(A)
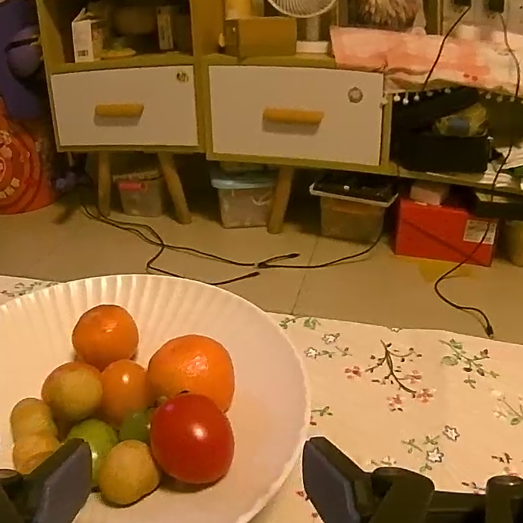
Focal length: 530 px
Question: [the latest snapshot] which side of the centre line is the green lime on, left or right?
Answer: Left.

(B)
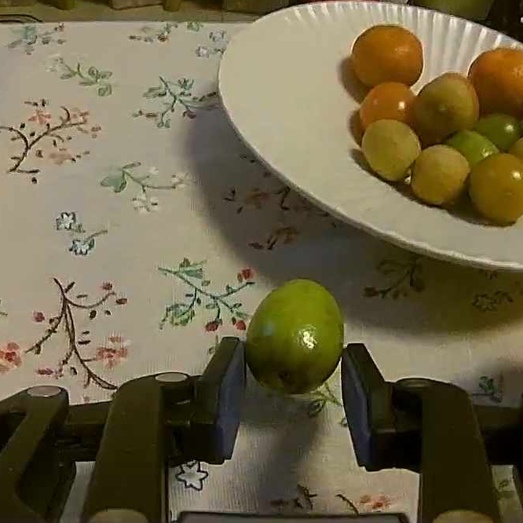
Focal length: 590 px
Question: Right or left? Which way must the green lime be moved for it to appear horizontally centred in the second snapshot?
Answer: Left.

